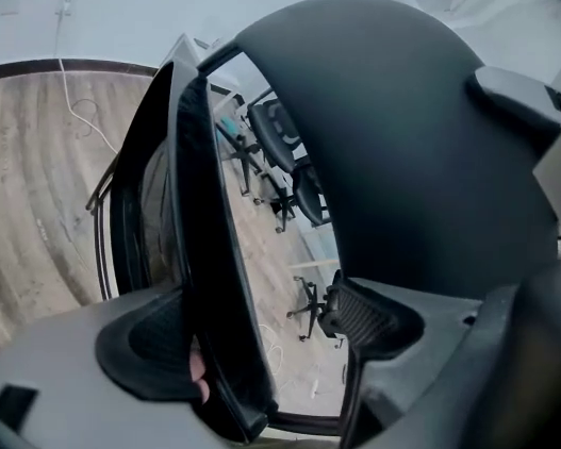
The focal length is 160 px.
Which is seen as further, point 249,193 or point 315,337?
point 315,337

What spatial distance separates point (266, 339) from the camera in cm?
116.6

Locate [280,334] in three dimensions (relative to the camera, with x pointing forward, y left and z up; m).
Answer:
(1.330, -0.009, -1.004)

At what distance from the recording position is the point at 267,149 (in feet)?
3.129

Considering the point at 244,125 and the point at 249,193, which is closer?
the point at 249,193

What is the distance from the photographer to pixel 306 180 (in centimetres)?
153.0

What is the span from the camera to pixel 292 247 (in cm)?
193.3

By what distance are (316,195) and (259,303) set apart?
4.028 feet

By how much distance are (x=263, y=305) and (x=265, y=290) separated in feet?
0.412

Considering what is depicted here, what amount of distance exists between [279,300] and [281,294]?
71 millimetres

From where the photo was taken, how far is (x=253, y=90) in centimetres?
155.4

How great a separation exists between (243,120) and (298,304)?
87.90 inches

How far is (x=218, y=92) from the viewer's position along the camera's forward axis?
134.6 centimetres

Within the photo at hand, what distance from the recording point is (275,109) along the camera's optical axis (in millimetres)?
1186

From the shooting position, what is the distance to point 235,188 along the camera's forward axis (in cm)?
131.0

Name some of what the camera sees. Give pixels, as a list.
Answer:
- seat (202,256)

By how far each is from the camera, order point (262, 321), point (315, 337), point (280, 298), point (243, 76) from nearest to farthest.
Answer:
point (243, 76), point (262, 321), point (280, 298), point (315, 337)

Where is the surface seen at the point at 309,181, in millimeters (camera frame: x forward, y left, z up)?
(1625, -304, 448)
